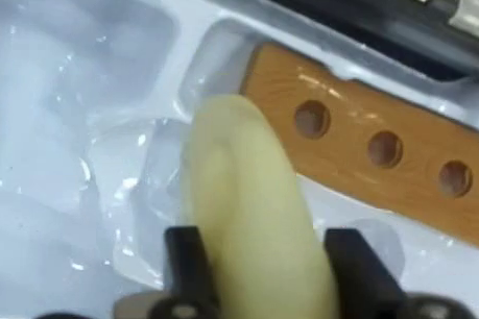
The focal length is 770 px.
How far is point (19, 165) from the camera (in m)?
0.297
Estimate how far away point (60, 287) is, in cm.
31.5
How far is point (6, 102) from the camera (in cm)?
28.5
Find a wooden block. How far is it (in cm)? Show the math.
Position in the image: (367, 145)
Edges: (355, 199), (398, 99)
Span in pixels = sqrt((398 - 355)^2 + (199 - 99)^2) = 109 px
Actual span ≈ 3.9 cm
Distance from the camera = focal length * actual span / span in pixels = 770 * 3.9 / 109 = 27.6 cm
